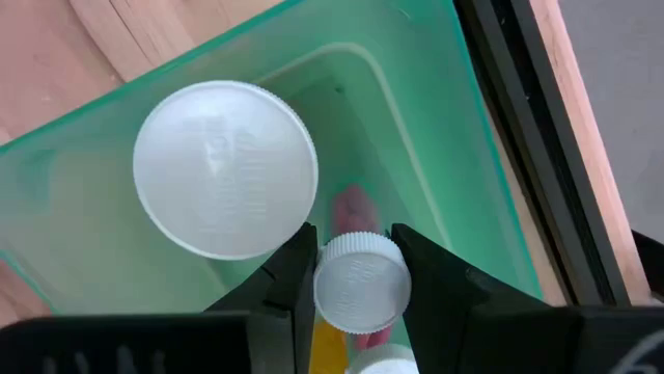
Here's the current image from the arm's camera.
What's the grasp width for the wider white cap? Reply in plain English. Best guess: 4.4 centimeters.
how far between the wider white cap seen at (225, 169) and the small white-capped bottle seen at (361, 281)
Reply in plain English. About 4.3 centimeters apart.
